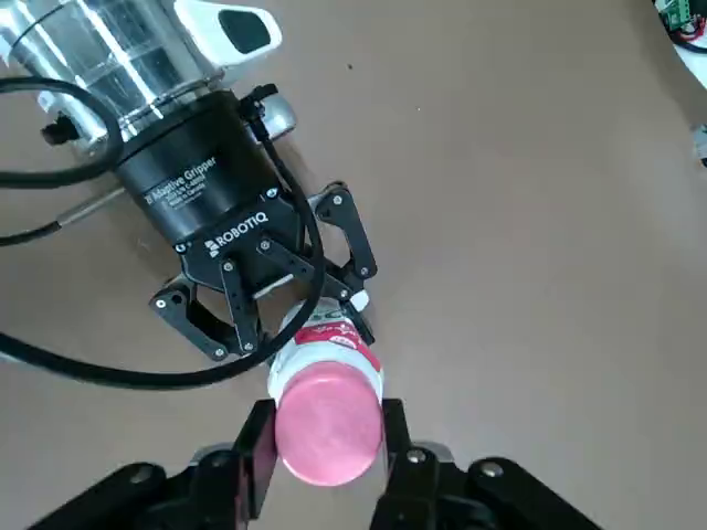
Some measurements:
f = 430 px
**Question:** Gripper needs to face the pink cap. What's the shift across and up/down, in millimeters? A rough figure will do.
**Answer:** Left 1 millimeter / down 2 millimeters.

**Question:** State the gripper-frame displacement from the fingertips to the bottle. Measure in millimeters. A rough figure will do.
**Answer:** Left 3 millimeters / up 10 millimeters / forward 8 millimeters.

